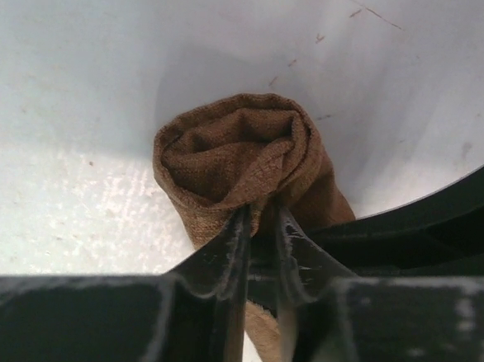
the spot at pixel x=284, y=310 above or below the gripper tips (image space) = below
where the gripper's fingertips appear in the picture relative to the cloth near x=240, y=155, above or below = below
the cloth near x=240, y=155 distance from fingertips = 0.028 m
